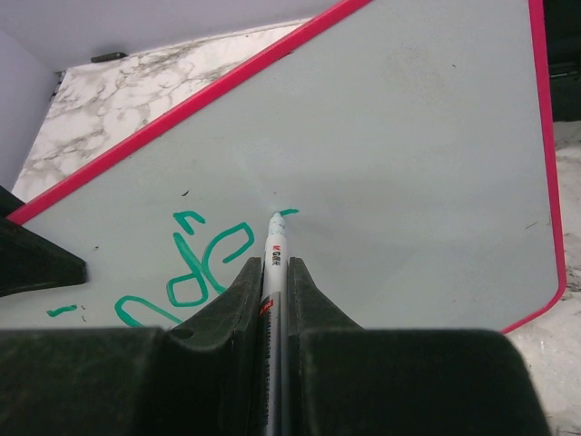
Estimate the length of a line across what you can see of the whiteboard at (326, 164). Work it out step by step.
Physical size ≈ 24.5 cm
Edge pixels: (89, 164), (554, 164)
Size in pixels = 554 − 89 = 465 px
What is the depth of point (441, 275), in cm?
23.1
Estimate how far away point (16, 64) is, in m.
0.675
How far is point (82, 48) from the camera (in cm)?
67.5
